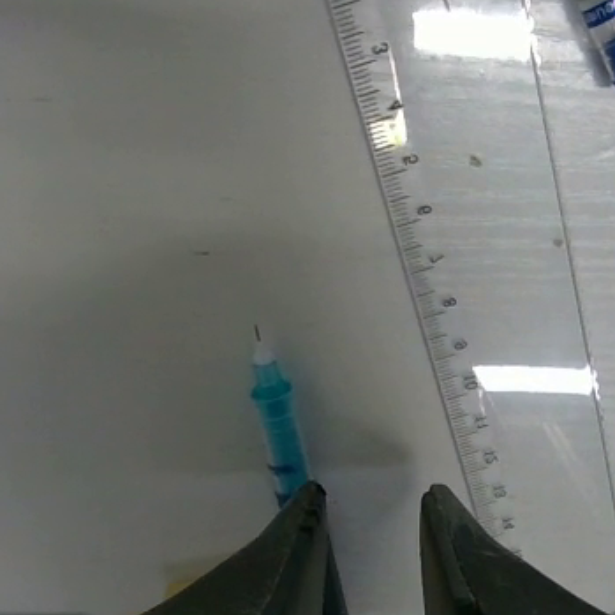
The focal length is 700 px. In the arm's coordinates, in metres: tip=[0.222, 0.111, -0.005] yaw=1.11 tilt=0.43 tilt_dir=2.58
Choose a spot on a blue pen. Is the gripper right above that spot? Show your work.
Blue pen: at (274, 395)
Going straight down, the gripper lands at: (370, 468)
Offset right in the picture ≈ -0.020 m
Offset up in the picture ≈ 0.020 m
Picture right, in the arm's axes = (cos(yaw), sin(yaw)) = (cos(1.11), sin(1.11)) = (0.445, 0.896)
Picture up, in the arm's axes = (-sin(yaw), cos(yaw)) = (-0.896, 0.445)
Move = offset right × picture right + offset up × picture up = -0.020 × (0.445, 0.896) + 0.020 × (-0.896, 0.445) = (-0.027, -0.009) m
Target = tip + move = (0.222, 0.111) + (-0.027, -0.009) = (0.195, 0.102) m
Length of the move = √((-0.027)² + (-0.009)²) = 0.028 m
Lined up (within 0.02 m)? 0.028 ≥ 0.02, so no
